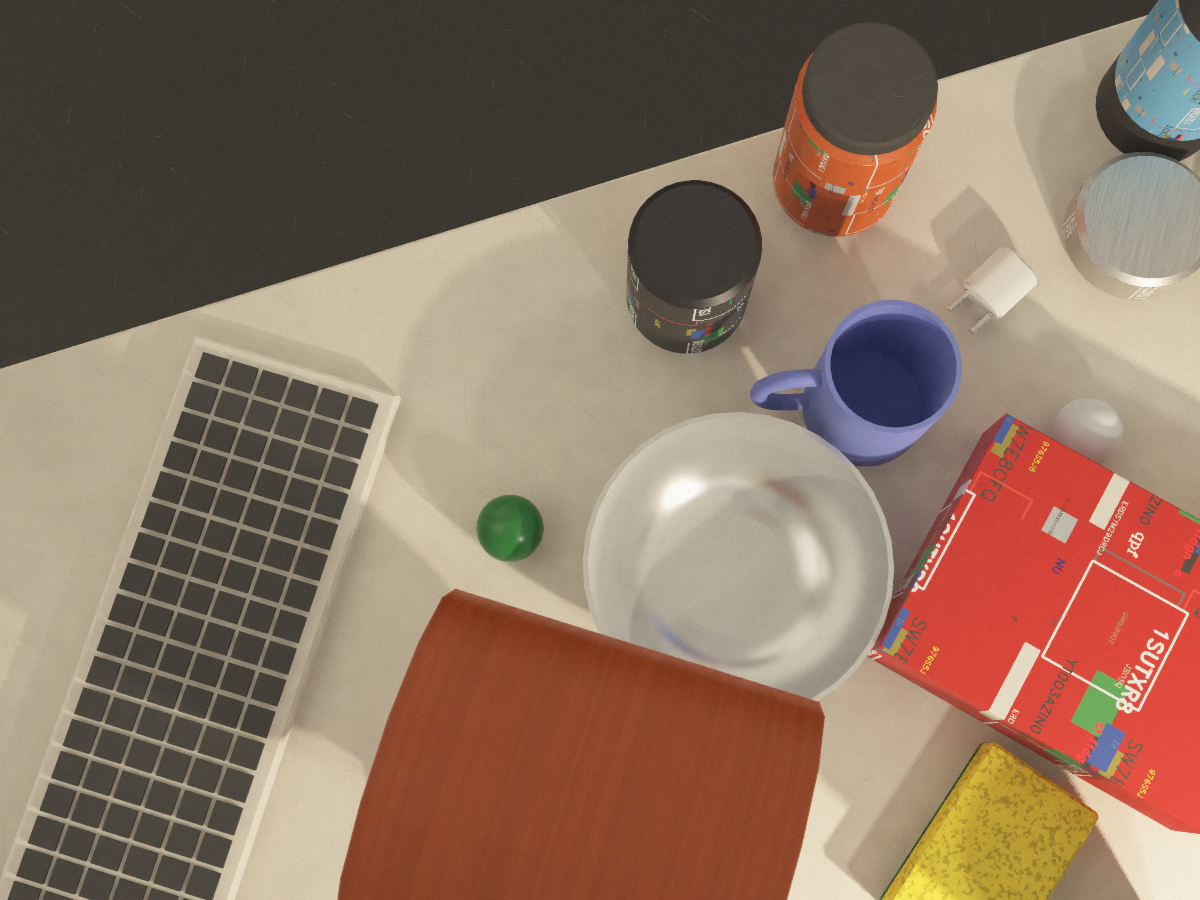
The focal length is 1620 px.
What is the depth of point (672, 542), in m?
0.96
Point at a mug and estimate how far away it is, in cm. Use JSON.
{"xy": [875, 380], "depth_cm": 98.1}
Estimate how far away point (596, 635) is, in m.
0.42
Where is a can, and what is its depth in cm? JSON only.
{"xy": [691, 265], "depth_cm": 88.5}
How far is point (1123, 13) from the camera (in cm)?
170.3
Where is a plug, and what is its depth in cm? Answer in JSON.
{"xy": [996, 286], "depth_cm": 97.3}
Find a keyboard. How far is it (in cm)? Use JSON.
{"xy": [203, 634], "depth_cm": 94.5}
